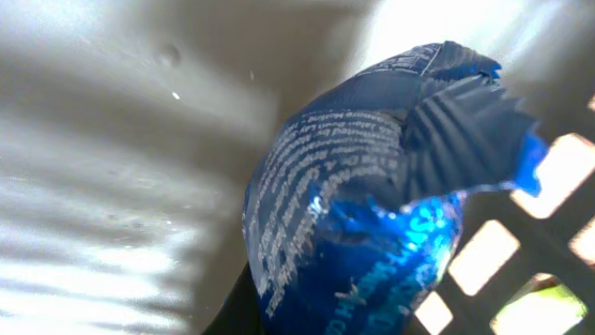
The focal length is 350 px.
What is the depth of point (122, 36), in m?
0.09
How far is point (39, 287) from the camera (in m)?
0.12
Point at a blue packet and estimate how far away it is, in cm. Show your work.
Position in the image: (414, 137)
Endpoints: (298, 113), (447, 262)
Apparent span = sqrt((447 - 298)**2 + (262 - 113)**2) = 211 px
Actual span ~ 4.0 cm
Depth = focal length * actual span / apparent span = 350 * 4.0 / 211 = 6.6 cm
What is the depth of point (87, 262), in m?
0.12
